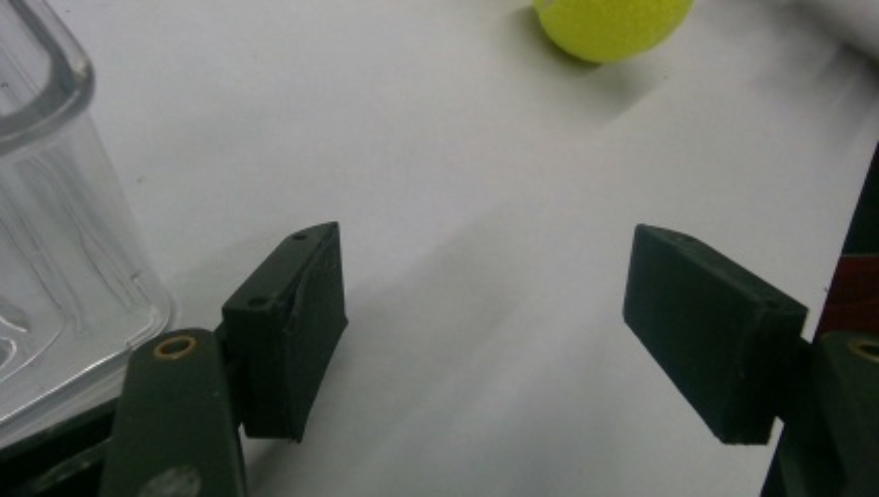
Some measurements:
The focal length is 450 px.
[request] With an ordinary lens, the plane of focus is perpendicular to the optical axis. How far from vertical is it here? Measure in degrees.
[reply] 57°.
